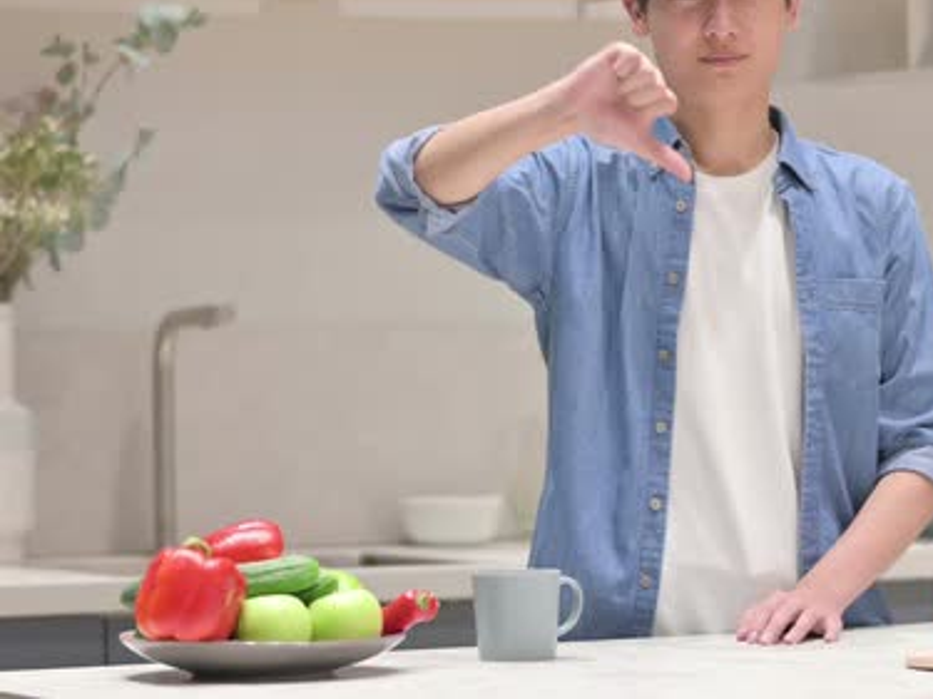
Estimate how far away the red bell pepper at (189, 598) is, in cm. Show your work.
Endpoints: (136, 591), (245, 591)
Actual size: about 8.8 cm
Apparent size = 245 - 136 = 109 px
Focal length: about 3990 px
Distance from the camera = focal length * actual size / apparent size = 3990 * 8.8 / 109 = 322.1 cm
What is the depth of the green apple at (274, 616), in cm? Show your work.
Endpoints: (237, 622), (312, 623)
Actual size: about 6.1 cm
Apparent size = sqrt((312 - 237)^2 + (623 - 622)^2) = 75 px
Distance from the camera = focal length * actual size / apparent size = 3990 * 6.1 / 75 = 324.5 cm
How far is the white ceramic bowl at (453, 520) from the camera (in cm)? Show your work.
Endpoints: (400, 520), (508, 520)
Actual size: about 16.4 cm
Apparent size = 508 - 400 = 108 px
Distance from the camera = focal length * actual size / apparent size = 3990 * 16.4 / 108 = 605.9 cm
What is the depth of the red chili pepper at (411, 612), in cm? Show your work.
Endpoints: (382, 628), (439, 601)
Actual size: about 5.3 cm
Apparent size = sqrt((439 - 382)^2 + (628 - 601)^2) = 63 px
Distance from the camera = focal length * actual size / apparent size = 3990 * 5.3 / 63 = 335.7 cm
